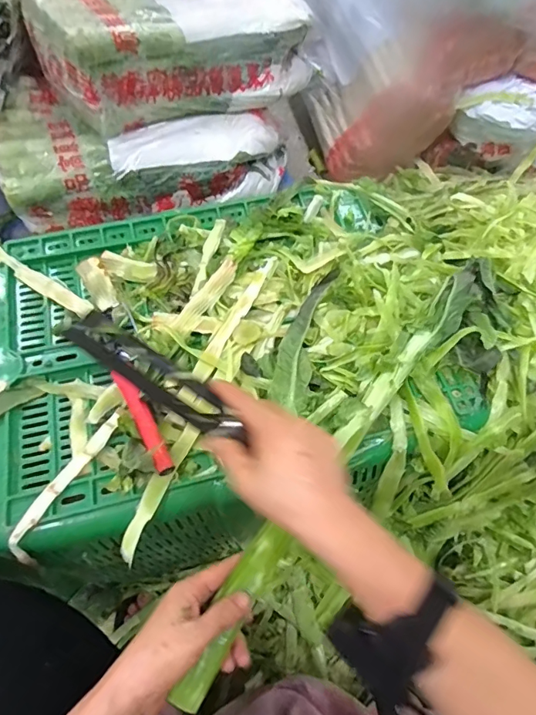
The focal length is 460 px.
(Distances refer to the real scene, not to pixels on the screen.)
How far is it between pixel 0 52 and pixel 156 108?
27.0 centimetres

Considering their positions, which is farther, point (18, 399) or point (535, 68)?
point (535, 68)

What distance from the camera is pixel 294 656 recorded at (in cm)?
64.5

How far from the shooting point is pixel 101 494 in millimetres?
452

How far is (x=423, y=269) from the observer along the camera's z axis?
1.823 feet

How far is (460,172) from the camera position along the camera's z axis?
1.076m

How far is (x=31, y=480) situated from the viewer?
0.474m

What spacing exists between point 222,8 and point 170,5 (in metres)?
0.085

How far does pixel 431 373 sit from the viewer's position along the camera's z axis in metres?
0.488

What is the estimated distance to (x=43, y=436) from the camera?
49.3cm

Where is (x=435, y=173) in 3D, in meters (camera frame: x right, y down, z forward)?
(0.401, -0.438, 1.094)

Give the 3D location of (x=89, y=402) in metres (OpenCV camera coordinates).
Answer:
(-0.195, 0.050, 0.511)

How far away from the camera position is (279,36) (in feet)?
2.565

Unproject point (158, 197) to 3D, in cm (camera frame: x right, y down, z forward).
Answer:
(-18.6, -27.2, 80.7)

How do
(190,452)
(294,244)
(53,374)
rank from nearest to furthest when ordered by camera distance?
(190,452) < (53,374) < (294,244)

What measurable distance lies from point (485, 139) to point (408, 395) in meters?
0.800

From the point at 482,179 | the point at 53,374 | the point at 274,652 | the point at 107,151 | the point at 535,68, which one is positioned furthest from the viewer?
the point at 482,179

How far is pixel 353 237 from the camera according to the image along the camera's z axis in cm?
58.5

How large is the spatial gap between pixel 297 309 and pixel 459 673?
0.375m

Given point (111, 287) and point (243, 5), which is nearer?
point (111, 287)

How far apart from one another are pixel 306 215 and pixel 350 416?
29.4 cm

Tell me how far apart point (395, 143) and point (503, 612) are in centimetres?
95.2

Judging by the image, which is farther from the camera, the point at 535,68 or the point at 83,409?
the point at 535,68
